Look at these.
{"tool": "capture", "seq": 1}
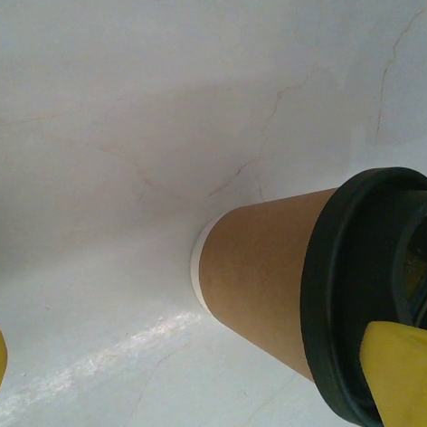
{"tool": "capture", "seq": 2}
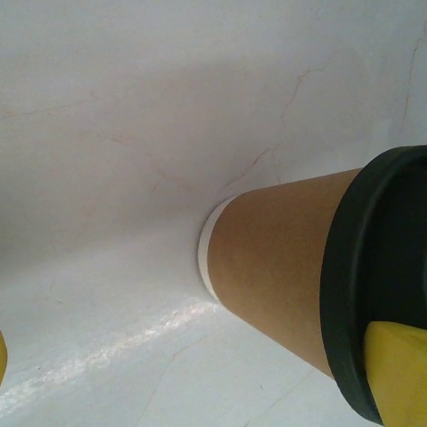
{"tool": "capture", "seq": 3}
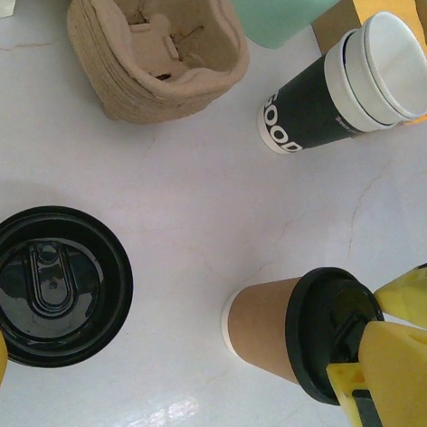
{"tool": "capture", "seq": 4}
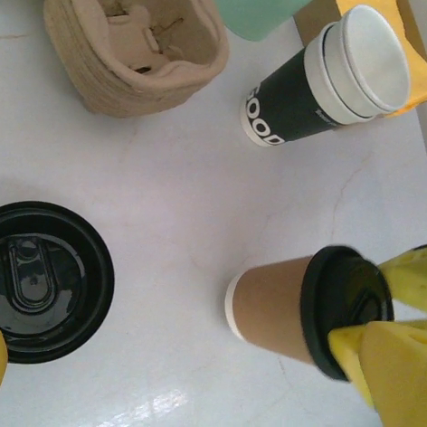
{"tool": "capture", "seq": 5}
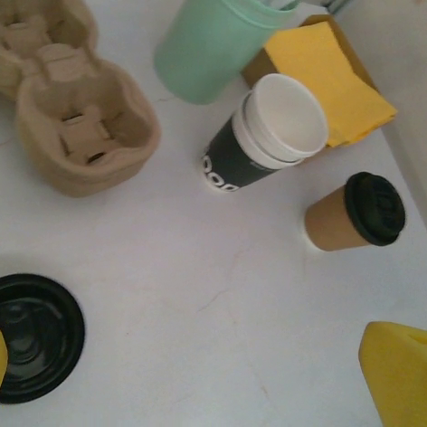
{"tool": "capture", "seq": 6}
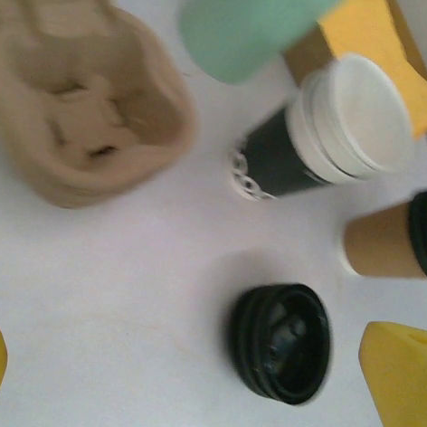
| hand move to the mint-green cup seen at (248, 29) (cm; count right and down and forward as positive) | (5.8, -8.0, 27.2) |
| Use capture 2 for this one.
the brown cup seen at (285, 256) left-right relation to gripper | right |
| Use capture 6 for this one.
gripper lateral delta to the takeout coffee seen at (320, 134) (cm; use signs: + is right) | 9.4 |
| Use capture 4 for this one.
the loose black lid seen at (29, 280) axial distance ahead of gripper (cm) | 10.2 |
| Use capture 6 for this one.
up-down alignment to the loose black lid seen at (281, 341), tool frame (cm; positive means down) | 14.7 |
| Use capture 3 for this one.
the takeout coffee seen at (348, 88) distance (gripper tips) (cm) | 25.5 |
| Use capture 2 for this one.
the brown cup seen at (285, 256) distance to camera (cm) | 11.4 |
